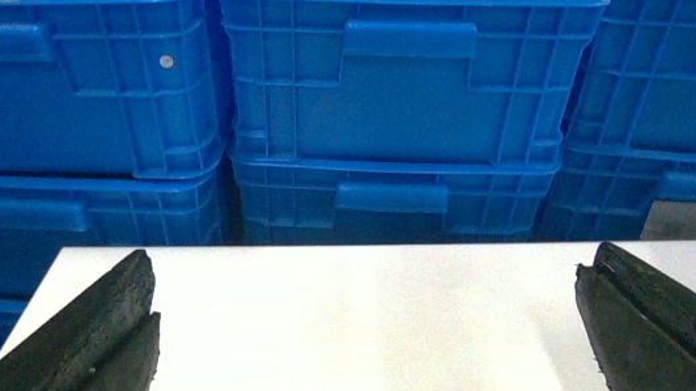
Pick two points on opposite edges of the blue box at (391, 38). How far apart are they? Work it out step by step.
Actual size ≈ 29.5 cm
Edges: (229, 34), (586, 43)
Size in pixels = √((586 − 229)² + (43 − 34)²) = 357 px
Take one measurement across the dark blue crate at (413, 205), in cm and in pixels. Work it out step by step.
Actual size ≈ 29.2 cm
Edges: (242, 200), (536, 209)
Size in pixels = √((536 − 242)² + (209 − 200)²) = 294 px
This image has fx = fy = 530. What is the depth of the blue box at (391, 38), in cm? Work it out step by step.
Distance = focal length × actual size ÷ size in pixels = 530 × 29.5 ÷ 357 = 43.8 cm
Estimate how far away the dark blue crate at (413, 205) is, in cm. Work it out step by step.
Distance = focal length × actual size ÷ size in pixels = 530 × 29.2 ÷ 294 = 52.6 cm
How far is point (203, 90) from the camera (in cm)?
45.2
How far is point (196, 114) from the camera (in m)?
0.448
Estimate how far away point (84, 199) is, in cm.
47.3
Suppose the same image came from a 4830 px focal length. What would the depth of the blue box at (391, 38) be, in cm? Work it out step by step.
Distance = focal length × actual size ÷ size in pixels = 4830 × 29.5 ÷ 357 = 399.1 cm
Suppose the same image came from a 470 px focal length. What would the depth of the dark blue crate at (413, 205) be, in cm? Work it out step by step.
Distance = focal length × actual size ÷ size in pixels = 470 × 29.2 ÷ 294 = 46.7 cm
